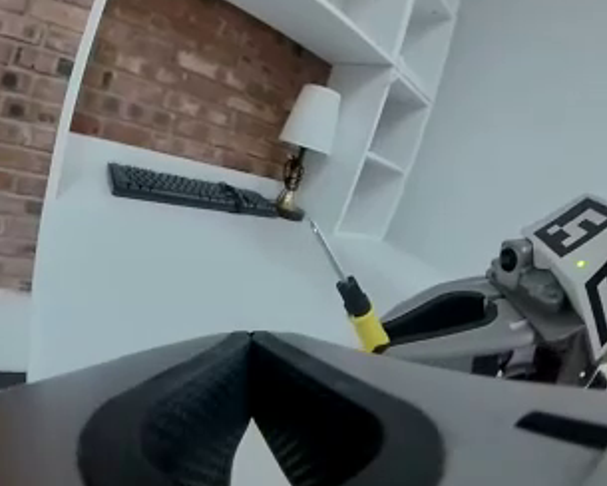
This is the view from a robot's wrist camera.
[INFO] the yellow-handled screwdriver observed depth: 198 mm
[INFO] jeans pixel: no jeans visible
